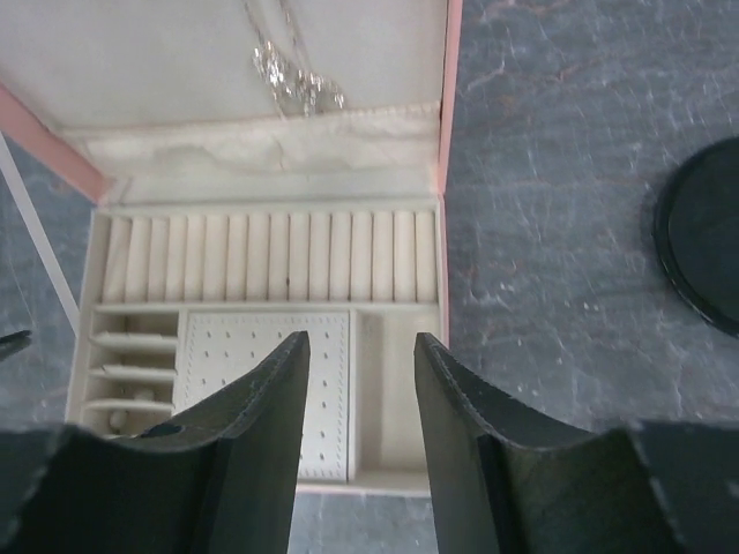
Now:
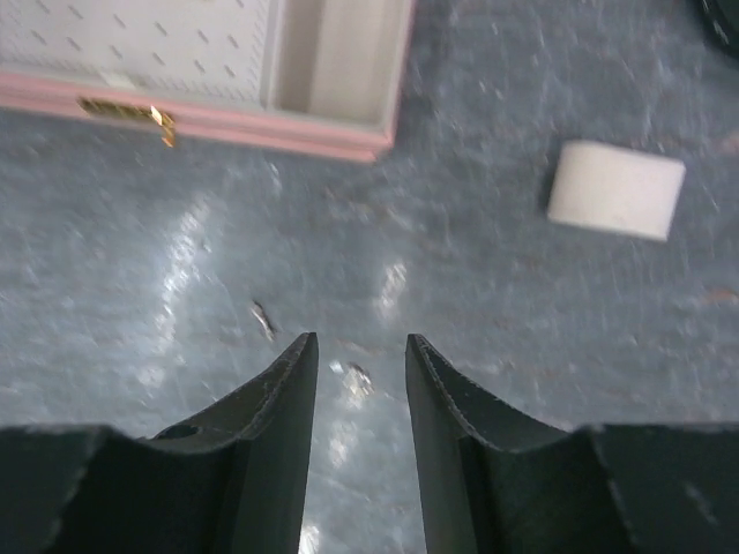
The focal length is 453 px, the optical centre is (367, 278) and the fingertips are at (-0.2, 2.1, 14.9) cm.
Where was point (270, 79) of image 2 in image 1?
[351, 457]
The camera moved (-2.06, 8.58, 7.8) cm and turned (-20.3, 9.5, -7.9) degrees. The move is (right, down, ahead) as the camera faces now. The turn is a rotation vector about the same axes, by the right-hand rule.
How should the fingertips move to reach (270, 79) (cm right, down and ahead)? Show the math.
Match in image 1: (351, 457)
Lens distortion: small
Corrected for the turn = (351, 457) rotated by (20.3, -9.5, 7.9) degrees = (265, 281)
Disparity in y = 281 − 79 = 202 px
Pixels from centre = 281 − 278 = 3 px
Depth = (focal length × move down − pixels from centre × move ahead) ÷ disparity = (453 × 8.58 − 3 × 7.8) ÷ 202 = (3886.74 − 23.4) ÷ 202 = 3863.34 ÷ 202 = 19.1 cm
Right of the camera = (x − centre x) × depth ÷ focal length = (270 − 367) × 19.1 ÷ 453 = -4.1 cm
Down from the camera = (y − centre y) × depth ÷ focal length = (79 − 278) × 19.1 ÷ 453 = -8.4 cm
From the fingertips = (right, down, depth) − fingertips = (-4.1, -8.4, 19.1) − (-0.2, 2.1, 14.9) = (-3.9, -10.5, 4.2) cm
Between the fingers? no
